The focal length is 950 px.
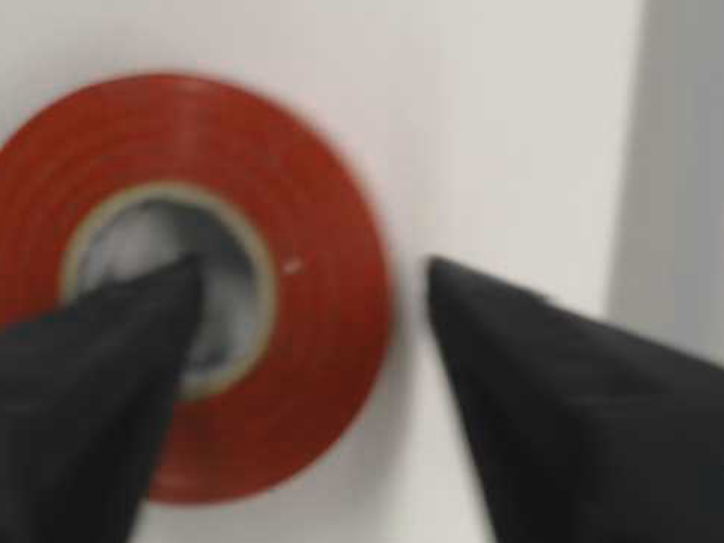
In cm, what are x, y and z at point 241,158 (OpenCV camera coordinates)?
(-2.0, -1.9, 15.8)

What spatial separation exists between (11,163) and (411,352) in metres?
0.079

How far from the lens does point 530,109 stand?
170 mm

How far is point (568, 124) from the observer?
0.170 metres

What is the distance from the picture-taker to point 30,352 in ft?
0.353

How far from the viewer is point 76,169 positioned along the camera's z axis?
0.509 feet

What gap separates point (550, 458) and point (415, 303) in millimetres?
71

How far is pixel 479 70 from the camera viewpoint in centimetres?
16.9

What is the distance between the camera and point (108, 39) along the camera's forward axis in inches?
6.61

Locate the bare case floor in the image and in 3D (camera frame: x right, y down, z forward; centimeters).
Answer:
(511,72), at (2.6, -3.5, 16.9)

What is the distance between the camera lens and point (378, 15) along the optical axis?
0.551 feet

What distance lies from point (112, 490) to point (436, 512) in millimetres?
75

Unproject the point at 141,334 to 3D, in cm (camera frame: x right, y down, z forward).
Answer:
(-2.9, 0.8, 12.3)

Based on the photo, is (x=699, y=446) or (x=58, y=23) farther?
(x=58, y=23)

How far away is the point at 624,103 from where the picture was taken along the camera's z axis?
0.169m

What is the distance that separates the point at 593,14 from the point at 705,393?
8.9 cm

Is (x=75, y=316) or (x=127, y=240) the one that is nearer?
(x=75, y=316)

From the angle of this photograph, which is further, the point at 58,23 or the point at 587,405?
the point at 58,23
